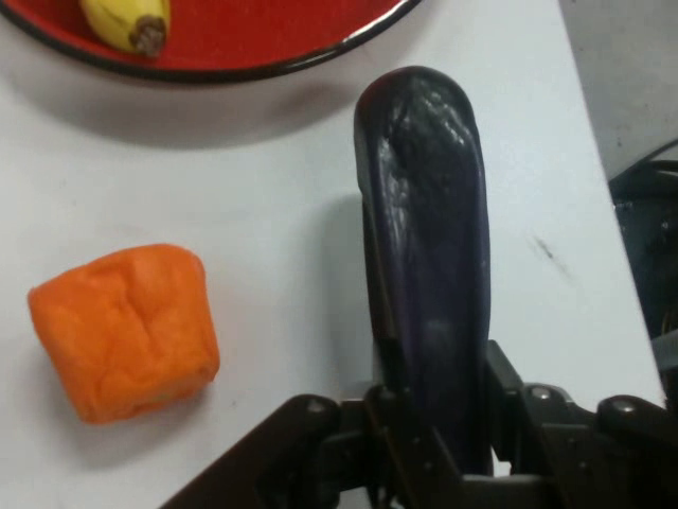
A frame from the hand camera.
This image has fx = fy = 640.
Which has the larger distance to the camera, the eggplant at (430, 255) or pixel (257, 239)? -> Pixel (257, 239).
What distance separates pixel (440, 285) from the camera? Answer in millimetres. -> 176 mm.
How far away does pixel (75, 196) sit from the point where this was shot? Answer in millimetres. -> 271 mm.
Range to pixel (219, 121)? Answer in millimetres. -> 283 mm.
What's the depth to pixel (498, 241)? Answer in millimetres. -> 273 mm.
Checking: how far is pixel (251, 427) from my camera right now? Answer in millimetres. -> 251 mm.
